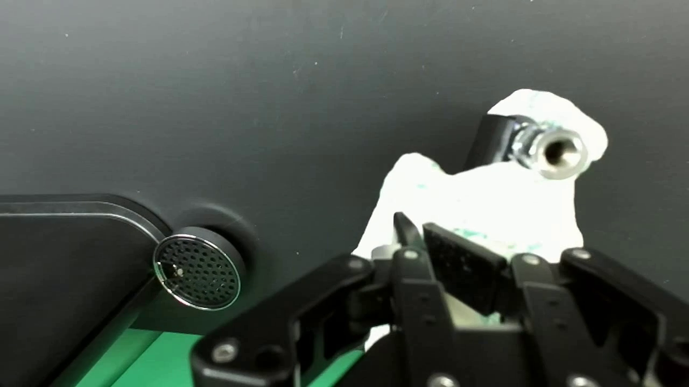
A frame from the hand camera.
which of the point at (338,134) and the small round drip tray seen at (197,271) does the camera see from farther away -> small round drip tray seen at (197,271)
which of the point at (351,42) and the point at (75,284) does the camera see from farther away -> point at (75,284)
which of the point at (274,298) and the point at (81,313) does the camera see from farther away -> point at (81,313)
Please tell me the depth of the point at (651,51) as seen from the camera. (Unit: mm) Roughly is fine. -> 259
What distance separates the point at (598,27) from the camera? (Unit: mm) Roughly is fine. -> 258
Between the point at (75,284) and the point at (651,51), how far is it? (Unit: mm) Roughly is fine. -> 472
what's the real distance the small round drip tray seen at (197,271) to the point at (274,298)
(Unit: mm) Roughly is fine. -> 311
